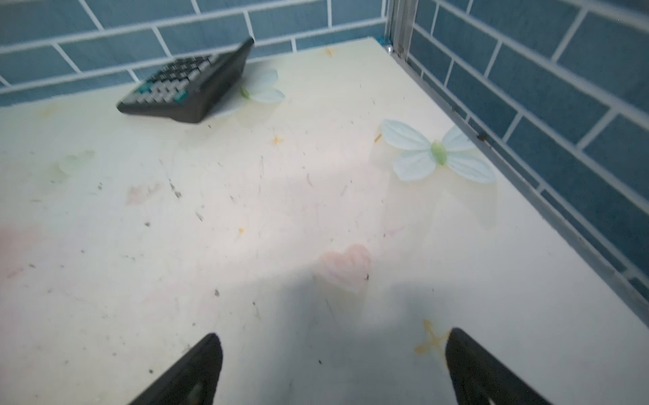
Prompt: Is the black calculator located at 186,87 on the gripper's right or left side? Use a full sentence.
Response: From the hand's current position, the black calculator located at 186,87 is to the left.

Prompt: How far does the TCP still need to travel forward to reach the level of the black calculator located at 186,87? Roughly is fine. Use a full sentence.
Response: Depth-wise, along the approach, the black calculator located at 186,87 lies in front of the fingers by 23 cm.

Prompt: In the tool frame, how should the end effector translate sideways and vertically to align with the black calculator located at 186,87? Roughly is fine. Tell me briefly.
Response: Go 16 cm to the left and 9 cm up.

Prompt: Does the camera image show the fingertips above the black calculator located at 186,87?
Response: No.

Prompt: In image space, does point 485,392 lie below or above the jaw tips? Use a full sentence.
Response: Point 485,392 appears below the jaw tips in the 2D image.

